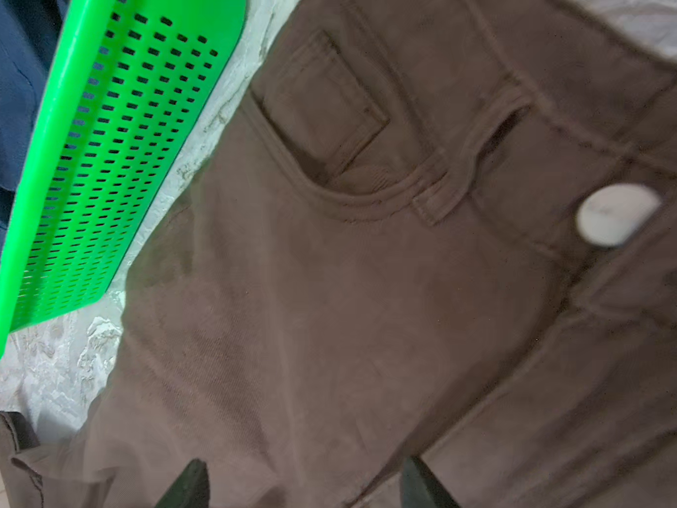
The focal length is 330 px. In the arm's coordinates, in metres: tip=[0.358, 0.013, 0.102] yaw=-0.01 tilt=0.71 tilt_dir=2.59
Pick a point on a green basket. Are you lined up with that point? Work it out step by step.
Green basket: at (142, 54)
Where the gripper would land if lowered vertically: (393, 386)
Error right in the picture ≈ -0.109 m
Error up in the picture ≈ 0.146 m
Picture right, in the arm's axes = (cos(yaw), sin(yaw)) = (cos(-0.01), sin(-0.01)) = (1.000, -0.010)
Picture up, in the arm's axes = (-sin(yaw), cos(yaw)) = (0.010, 1.000)
Move = error right × picture right + error up × picture up = -0.109 × (1.000, -0.010) + 0.146 × (0.010, 1.000) = (-0.108, 0.147) m
New position = tip + move = (0.358, 0.013) + (-0.108, 0.147) = (0.250, 0.160) m
Length of the move = √((-0.108)² + 0.147²) = 0.182 m
Lined up (within 0.02 m)? 0.182 ≥ 0.02, so no
